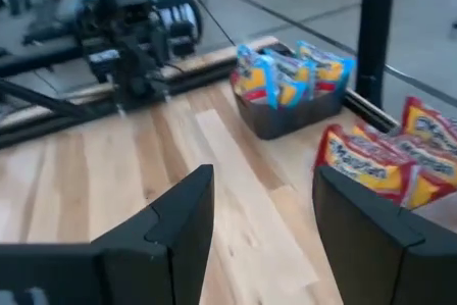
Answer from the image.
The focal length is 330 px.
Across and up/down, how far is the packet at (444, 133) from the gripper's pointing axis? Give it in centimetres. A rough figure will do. right: 25, then down: 10
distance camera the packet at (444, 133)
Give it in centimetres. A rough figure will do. 41
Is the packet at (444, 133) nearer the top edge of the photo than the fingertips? yes
